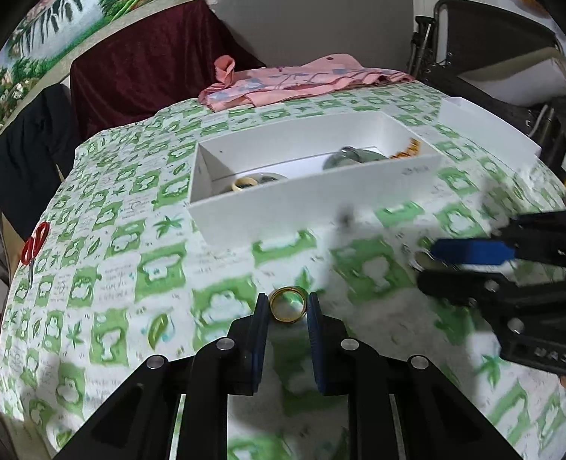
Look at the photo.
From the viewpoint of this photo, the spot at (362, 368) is 6 centimetres away.
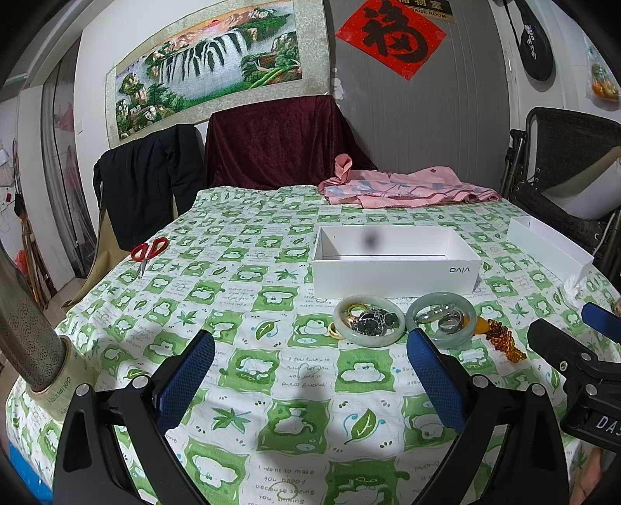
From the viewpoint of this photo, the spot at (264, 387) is 16 centimetres away.
